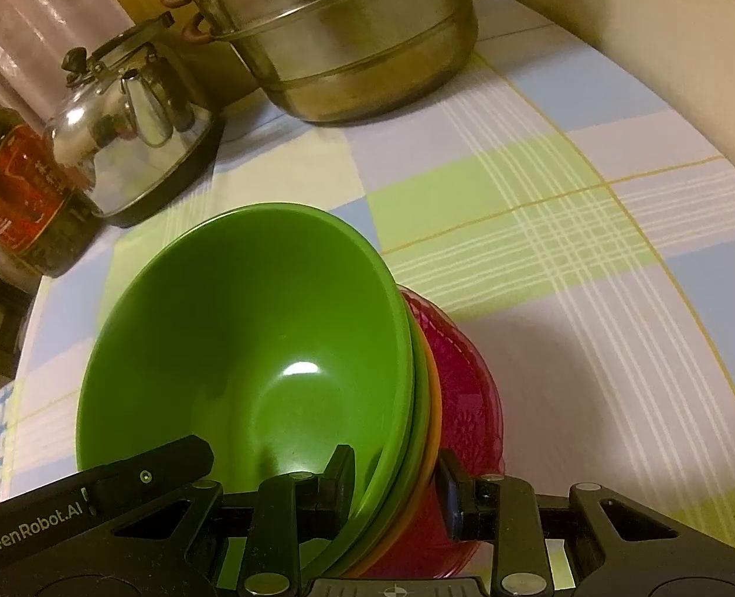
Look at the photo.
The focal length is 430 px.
Measure the steel kettle at (133, 123) to the point at (211, 401), straight line. I need it in cm. Tell me briefly. -> Somewhere around 38.8 cm.
Measure the steel steamer pot at (338, 30) to the magenta patterned bowl at (466, 388), straight line. I need it in cm. Tell me briefly. -> Somewhere around 32.7 cm.
Measure the point at (177, 300) to the green bowl at (256, 347), straight line. I need it in cm. Tell me briefly. -> Somewhere around 4.1 cm.
